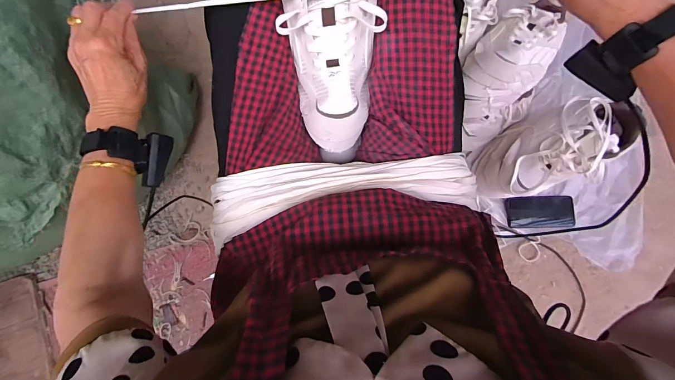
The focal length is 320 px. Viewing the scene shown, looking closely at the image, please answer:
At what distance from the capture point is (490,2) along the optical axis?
67.8 cm

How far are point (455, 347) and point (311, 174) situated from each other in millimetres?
252

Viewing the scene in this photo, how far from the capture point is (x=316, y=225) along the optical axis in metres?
0.334

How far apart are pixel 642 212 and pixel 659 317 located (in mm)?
705

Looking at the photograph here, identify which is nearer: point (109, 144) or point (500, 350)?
point (500, 350)

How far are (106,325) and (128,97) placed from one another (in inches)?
9.87

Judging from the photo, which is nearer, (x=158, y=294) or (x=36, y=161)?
(x=36, y=161)

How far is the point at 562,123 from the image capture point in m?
0.608

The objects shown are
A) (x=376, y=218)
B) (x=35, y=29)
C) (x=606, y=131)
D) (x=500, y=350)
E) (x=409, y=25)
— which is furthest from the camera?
(x=606, y=131)

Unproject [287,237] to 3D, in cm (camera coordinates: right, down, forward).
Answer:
(-5.2, 4.9, 33.3)

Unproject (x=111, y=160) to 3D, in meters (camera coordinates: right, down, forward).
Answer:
(-0.248, -0.032, 0.355)

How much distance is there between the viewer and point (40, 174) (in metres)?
0.480

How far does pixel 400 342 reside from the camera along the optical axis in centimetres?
21.1

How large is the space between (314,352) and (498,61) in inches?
25.74

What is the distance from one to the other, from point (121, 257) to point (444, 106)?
395mm

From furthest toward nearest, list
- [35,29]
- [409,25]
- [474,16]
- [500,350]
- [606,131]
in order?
[474,16] > [606,131] > [35,29] > [409,25] > [500,350]

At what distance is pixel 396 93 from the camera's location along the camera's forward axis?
0.390 meters

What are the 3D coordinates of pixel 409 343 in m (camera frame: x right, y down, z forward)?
(0.047, 0.099, 0.209)

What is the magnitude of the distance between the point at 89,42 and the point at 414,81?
1.157 ft

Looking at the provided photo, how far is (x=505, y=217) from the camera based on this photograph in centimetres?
77.8

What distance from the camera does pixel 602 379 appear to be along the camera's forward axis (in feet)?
0.578

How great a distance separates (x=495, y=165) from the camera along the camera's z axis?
70.3cm

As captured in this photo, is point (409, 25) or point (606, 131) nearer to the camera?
point (409, 25)
